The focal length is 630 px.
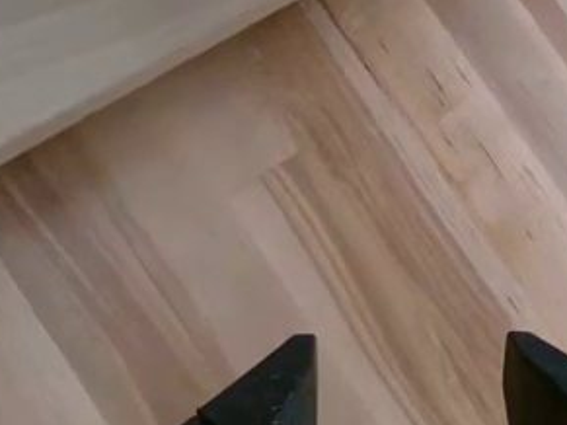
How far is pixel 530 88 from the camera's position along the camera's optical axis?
11.93 inches

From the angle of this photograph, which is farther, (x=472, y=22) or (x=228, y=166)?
(x=472, y=22)

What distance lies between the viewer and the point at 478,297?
277 mm

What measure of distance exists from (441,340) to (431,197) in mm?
65

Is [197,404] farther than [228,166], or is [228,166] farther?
[228,166]

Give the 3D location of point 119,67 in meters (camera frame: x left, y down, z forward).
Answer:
(0.058, -0.052, 0.240)

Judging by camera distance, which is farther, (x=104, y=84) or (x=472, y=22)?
(x=472, y=22)

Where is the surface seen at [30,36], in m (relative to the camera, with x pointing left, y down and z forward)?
(0.089, -0.062, 0.240)

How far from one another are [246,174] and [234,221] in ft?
0.07

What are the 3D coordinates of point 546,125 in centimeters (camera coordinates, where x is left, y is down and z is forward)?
(-12.8, -4.2, 29.9)

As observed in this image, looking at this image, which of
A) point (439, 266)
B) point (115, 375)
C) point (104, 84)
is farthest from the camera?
point (439, 266)

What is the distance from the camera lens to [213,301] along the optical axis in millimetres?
268

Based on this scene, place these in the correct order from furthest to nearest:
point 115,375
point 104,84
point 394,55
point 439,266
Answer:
point 394,55 > point 439,266 > point 115,375 > point 104,84

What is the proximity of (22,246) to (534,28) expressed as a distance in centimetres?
25.7

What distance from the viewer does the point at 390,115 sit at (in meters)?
0.29

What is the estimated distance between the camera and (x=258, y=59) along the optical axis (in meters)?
0.29

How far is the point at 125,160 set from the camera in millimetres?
280

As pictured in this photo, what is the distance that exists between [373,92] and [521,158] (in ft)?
0.25

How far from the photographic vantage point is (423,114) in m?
0.30

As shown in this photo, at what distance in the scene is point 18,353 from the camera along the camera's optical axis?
10.16 inches

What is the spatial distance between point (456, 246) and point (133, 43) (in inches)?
6.23

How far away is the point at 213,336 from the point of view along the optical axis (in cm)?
26.5

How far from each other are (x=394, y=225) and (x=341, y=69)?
77 millimetres
